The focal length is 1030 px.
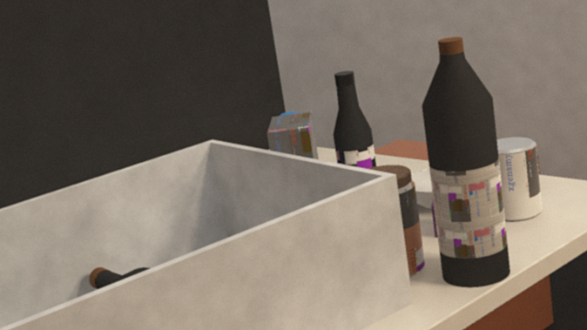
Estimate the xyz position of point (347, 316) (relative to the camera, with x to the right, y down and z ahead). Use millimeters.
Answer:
(64, 179, 1220)

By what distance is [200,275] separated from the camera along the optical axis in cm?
108.3

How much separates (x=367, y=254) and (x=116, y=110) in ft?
2.57

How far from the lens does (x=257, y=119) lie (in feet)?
6.86

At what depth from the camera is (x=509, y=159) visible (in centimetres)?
147.4

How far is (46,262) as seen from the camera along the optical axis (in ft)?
4.59

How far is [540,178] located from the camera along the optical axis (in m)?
1.68

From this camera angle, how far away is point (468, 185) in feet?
4.15

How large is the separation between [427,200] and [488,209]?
0.990ft

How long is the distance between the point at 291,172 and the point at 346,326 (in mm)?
259

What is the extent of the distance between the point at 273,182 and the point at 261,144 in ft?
2.22

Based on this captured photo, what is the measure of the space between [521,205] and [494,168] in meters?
0.24

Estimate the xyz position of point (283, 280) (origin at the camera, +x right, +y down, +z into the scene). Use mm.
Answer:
(-11, 129, 1152)

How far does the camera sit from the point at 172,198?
1.51 meters

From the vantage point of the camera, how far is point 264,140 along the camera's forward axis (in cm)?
211.0

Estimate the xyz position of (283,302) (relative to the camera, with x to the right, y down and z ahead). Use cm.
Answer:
(-1.1, 15.4, 115.6)

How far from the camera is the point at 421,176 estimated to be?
5.483 feet

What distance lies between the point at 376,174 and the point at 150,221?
395mm
